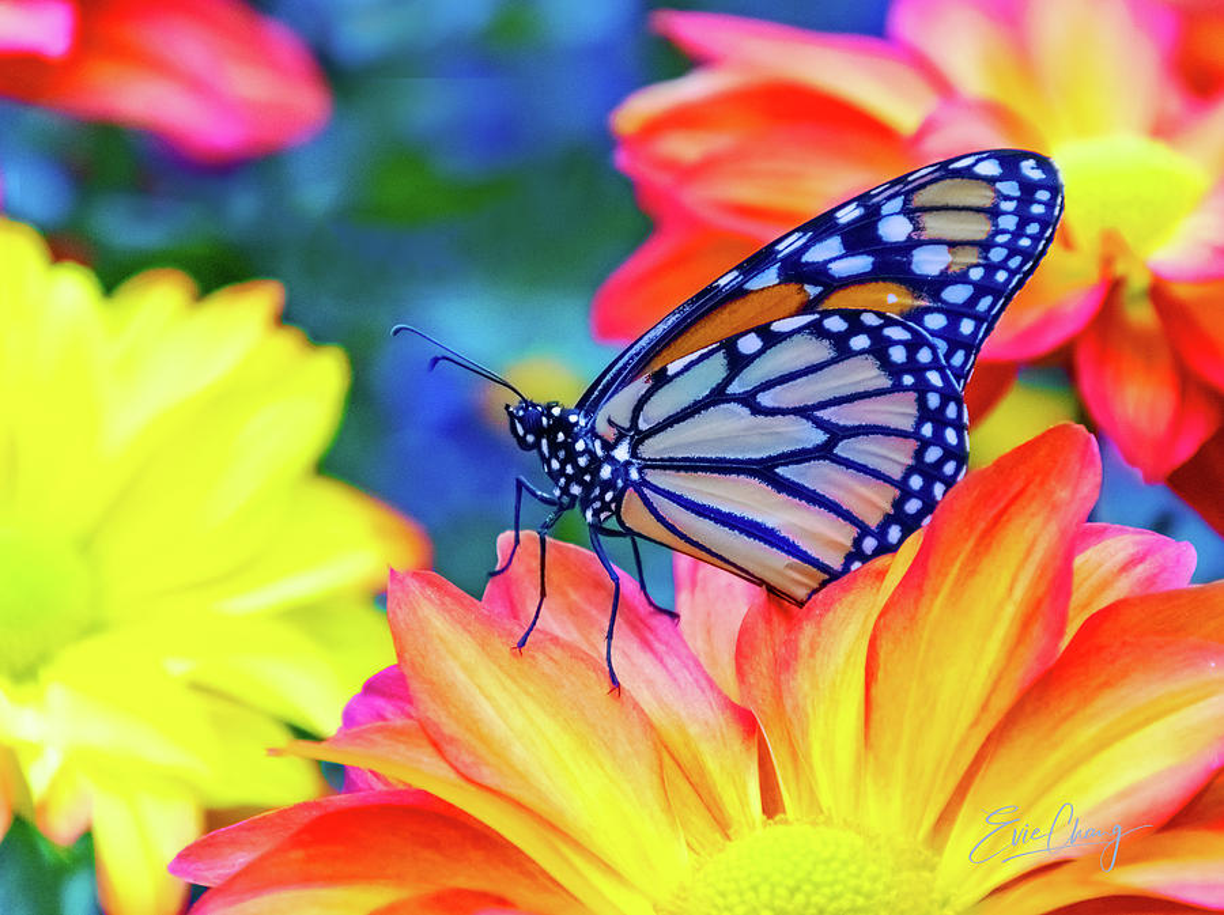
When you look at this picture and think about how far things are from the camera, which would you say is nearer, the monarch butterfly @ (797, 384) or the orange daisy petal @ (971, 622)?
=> the orange daisy petal
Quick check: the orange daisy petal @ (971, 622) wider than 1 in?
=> no
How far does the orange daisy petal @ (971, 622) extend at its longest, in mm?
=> 37 mm
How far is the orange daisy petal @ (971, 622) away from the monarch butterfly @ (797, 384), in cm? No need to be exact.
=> 4 cm
